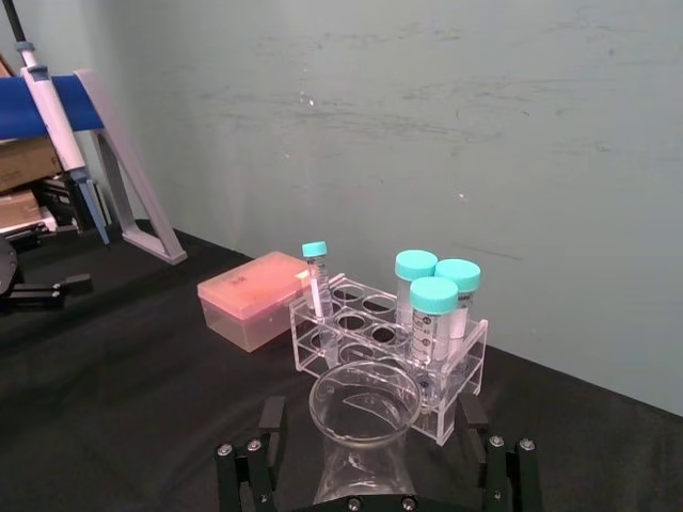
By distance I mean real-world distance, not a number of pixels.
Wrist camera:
As the crow flies, the point at (639, 243) to the point at (615, 68) is twenty-three centimetres.
The nearer to the camera, of the point at (615, 68) and the point at (548, 252), is the point at (615, 68).
The camera's distance to the point at (177, 142) is greater than its distance to the point at (450, 342) by eighty-five centimetres.
From the camera's viewpoint, the closer of the point at (220, 239) and the point at (608, 63) is the point at (608, 63).
The point at (177, 142) lies at a distance from the point at (450, 342) of about one hundred eight centimetres.
The point at (639, 243) appears at a camera distance of fifty-five centimetres.
